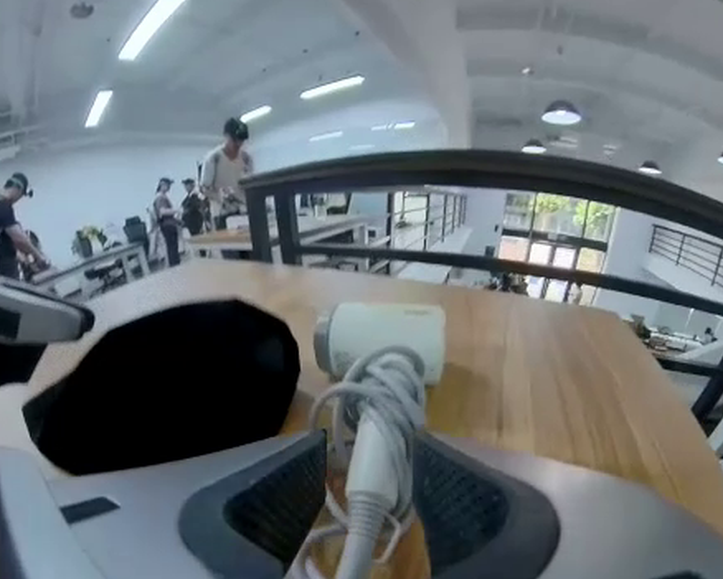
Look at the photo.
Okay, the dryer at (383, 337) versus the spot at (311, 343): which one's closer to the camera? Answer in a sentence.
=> I'd say the dryer at (383, 337).
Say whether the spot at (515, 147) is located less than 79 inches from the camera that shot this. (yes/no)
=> No
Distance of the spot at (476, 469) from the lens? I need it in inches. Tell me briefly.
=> Close to 2.4 inches.
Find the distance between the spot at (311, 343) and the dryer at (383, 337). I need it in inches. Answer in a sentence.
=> It's about 5.1 inches.
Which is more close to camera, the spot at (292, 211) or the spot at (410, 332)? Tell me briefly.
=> Should be the spot at (410, 332).
